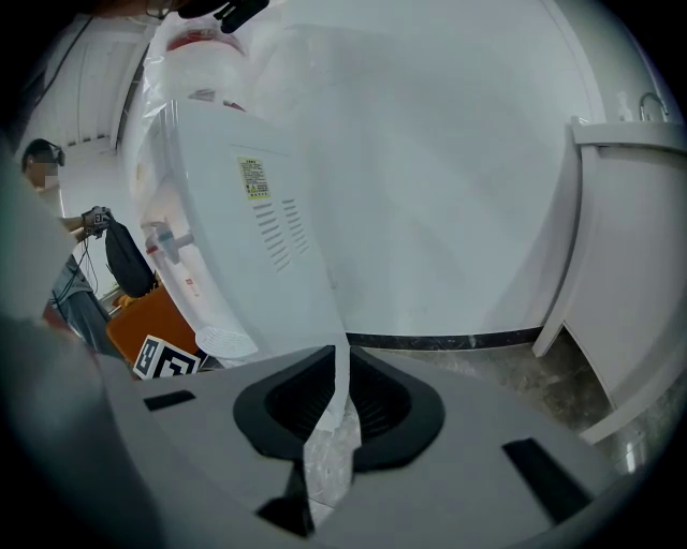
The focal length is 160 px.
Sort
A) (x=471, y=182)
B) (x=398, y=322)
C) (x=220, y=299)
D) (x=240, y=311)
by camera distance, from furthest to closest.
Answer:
(x=398, y=322)
(x=471, y=182)
(x=220, y=299)
(x=240, y=311)

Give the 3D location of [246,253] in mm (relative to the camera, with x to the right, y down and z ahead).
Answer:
(-146, -26, 218)

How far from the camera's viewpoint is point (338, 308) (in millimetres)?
590

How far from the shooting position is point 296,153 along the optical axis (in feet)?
1.17

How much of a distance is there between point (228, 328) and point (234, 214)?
240 millimetres

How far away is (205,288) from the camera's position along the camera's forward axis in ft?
0.81

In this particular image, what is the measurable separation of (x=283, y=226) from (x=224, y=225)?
130 millimetres

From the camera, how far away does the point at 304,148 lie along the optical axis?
37.7 centimetres

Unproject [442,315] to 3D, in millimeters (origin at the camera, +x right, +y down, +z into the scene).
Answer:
(346, 158, 516)

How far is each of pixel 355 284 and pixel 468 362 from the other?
1.850ft

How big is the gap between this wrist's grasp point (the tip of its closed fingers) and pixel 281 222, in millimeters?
269

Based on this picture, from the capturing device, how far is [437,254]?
0.43 m

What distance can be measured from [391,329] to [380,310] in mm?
104

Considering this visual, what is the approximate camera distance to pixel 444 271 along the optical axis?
448 millimetres

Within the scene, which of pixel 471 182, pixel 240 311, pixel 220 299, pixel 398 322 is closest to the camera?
pixel 240 311

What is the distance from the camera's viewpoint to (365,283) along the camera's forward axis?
20.49 inches

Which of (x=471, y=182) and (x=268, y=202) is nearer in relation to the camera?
(x=268, y=202)

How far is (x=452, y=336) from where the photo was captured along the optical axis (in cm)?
54.5

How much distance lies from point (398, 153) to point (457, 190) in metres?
0.18

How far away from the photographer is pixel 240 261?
210 millimetres

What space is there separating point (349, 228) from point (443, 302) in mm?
394

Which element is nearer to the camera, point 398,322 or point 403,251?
point 403,251

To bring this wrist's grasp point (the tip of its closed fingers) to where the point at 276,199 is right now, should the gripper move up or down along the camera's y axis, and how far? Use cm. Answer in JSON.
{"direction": "up", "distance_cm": 19.0}

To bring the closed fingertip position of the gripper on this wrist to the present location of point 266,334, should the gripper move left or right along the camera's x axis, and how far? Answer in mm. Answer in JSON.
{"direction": "left", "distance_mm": 123}

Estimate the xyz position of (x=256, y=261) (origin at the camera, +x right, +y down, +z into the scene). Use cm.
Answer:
(-14.0, -1.6, 23.6)

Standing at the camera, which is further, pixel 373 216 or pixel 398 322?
pixel 398 322

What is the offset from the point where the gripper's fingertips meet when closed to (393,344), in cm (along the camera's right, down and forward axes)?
(20.4, 24.7, 50.9)
